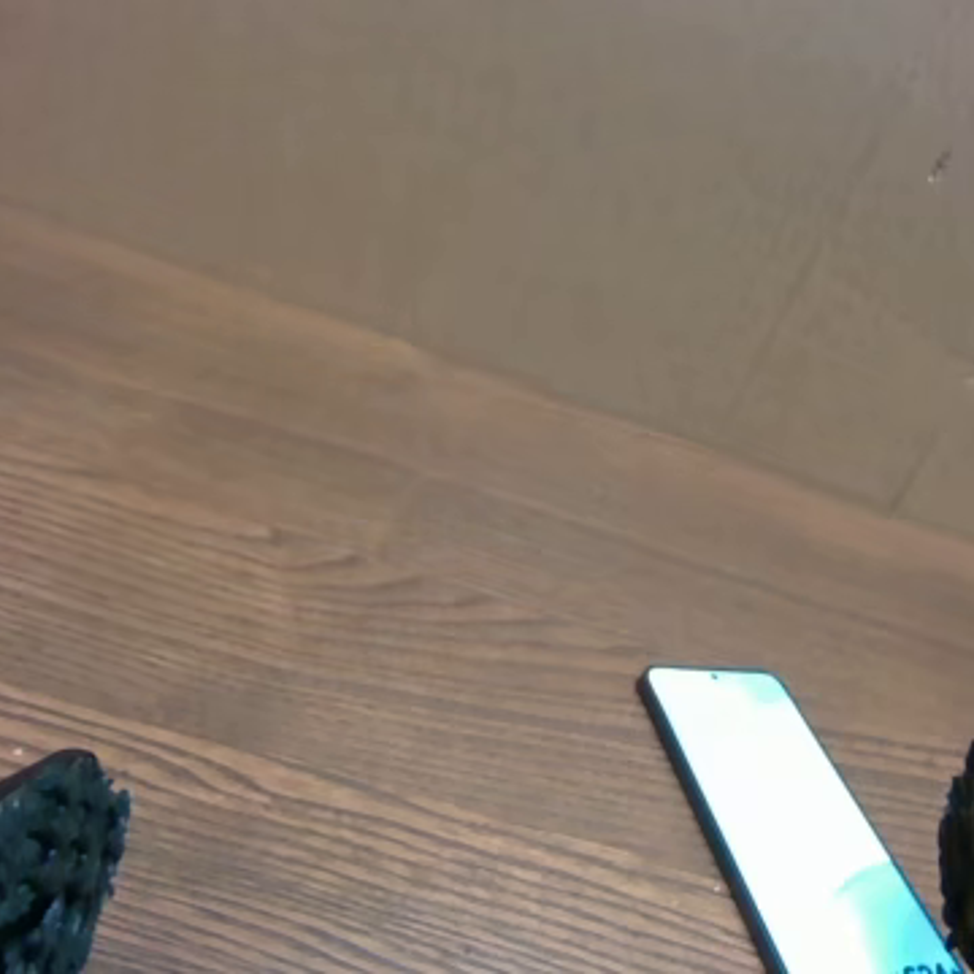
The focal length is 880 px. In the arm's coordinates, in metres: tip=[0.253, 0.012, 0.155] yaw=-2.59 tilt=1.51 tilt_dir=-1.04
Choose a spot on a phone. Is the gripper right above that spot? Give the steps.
Phone: at (831, 907)
Spot straight below the gripper: below the picture
Error right in the picture: about 0.170 m
Error up in the picture: about 0.130 m
Picture right, in the arm's axes = (cos(yaw), sin(yaw)) = (cos(-2.59), sin(-2.59)) = (-0.852, -0.524)
Picture up, in the arm's axes = (-sin(yaw), cos(yaw)) = (0.524, -0.852)
Move = error right * picture right + error up * picture up = 0.170 * (-0.852, -0.524) + 0.130 * (0.524, -0.852) = (-0.077, -0.200) m
Target = tip + move = (0.253, 0.012) + (-0.077, -0.200) = (0.176, -0.188) m
Length of the move = sqrt((-0.077)^2 + (-0.200)^2) = 0.214 m
Lined up (within 0.02 m)? 0.214 >= 0.02, so no
